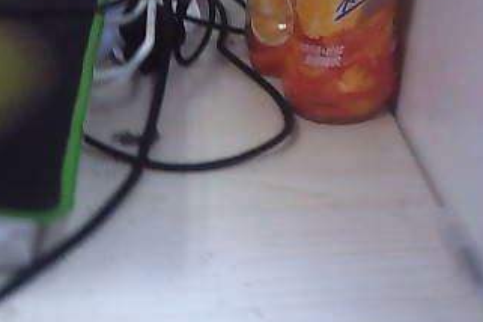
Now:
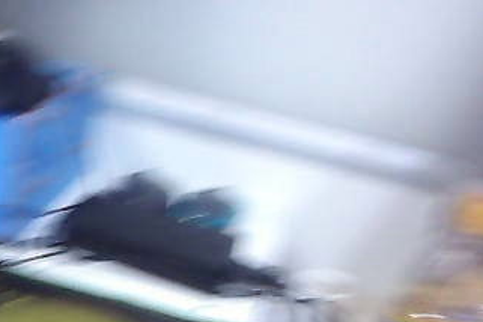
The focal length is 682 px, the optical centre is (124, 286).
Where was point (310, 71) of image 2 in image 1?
out of view
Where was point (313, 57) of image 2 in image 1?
out of view
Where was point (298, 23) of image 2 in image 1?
out of view
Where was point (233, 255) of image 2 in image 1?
out of view
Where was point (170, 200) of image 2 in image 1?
out of view
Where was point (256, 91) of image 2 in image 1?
out of view
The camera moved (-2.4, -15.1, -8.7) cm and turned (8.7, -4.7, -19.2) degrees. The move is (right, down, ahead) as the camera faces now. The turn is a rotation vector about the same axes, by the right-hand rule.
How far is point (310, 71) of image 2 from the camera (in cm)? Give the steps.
Match in image 1: out of view, so can't triangulate
Estimated depth: about 68.0 cm
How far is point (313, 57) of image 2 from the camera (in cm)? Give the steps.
Match in image 1: out of view, so can't triangulate
Estimated depth: about 67.3 cm
